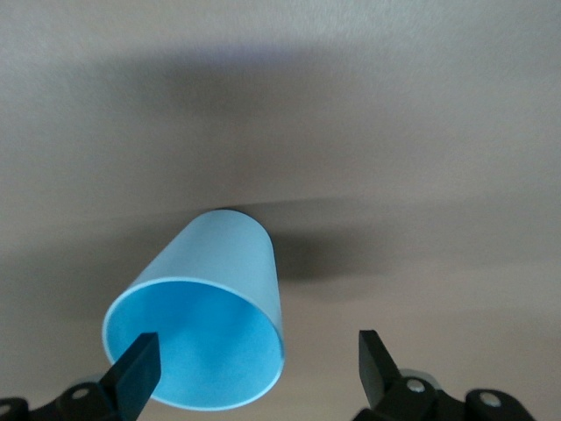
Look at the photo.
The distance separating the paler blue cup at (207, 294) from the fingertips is 2.4 inches.
